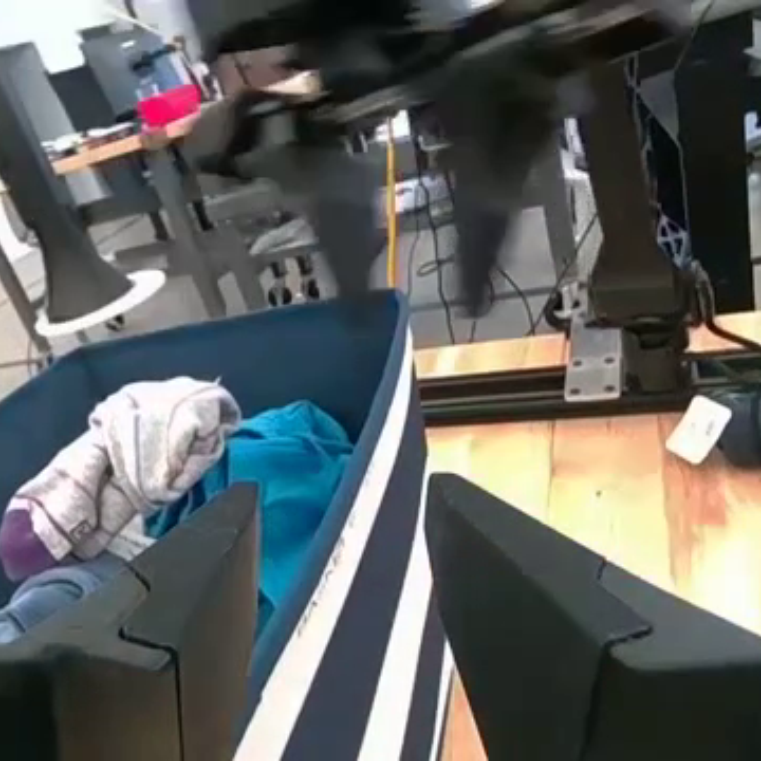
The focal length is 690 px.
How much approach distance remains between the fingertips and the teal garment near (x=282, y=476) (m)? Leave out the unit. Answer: 0.226
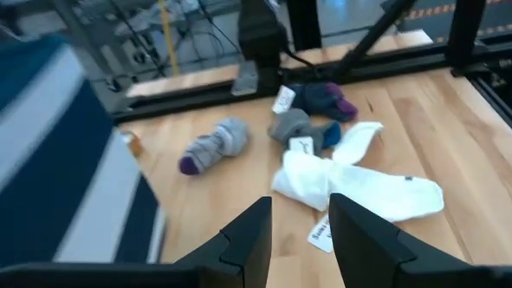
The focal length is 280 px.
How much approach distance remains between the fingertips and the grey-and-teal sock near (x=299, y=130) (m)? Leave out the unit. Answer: 0.332
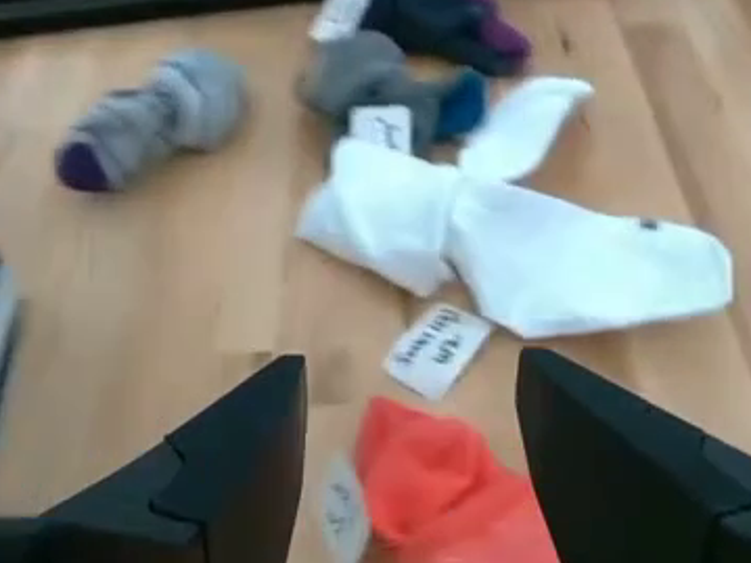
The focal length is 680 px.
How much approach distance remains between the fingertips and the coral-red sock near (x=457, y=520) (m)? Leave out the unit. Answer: 0.104
